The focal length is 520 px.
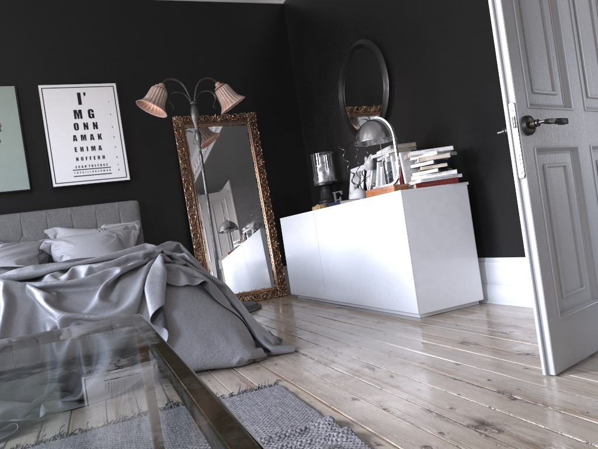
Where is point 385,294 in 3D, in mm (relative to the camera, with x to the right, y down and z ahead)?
(637, 440, 3831)

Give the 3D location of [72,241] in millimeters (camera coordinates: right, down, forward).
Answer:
(-2087, 63, 4775)

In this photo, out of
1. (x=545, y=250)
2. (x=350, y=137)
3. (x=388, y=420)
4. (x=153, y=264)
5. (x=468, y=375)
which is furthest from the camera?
(x=350, y=137)

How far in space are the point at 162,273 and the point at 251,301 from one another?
2405 millimetres

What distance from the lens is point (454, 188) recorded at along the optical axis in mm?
3625

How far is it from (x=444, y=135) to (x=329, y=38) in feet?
7.00

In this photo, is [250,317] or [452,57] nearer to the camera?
[250,317]

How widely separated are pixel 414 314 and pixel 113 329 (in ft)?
9.31

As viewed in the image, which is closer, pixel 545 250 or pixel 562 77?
pixel 545 250

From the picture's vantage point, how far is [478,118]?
3.61m

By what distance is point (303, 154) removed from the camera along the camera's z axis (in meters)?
6.41

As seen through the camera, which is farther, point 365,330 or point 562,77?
point 365,330

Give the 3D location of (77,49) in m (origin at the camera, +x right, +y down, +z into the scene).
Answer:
(-2.35, -1.97, 5.50)

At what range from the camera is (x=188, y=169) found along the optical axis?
5781 mm

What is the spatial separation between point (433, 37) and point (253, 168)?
8.97ft

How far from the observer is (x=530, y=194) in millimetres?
2021

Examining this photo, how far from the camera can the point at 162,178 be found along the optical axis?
5.76 m

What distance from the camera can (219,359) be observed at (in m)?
2.88

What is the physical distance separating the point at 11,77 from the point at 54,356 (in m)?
5.39

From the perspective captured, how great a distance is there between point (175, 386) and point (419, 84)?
13.2 ft

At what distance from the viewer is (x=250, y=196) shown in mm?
6012

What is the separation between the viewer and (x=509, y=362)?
2287 mm

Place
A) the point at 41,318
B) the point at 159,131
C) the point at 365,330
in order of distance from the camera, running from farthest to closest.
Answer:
the point at 159,131
the point at 365,330
the point at 41,318
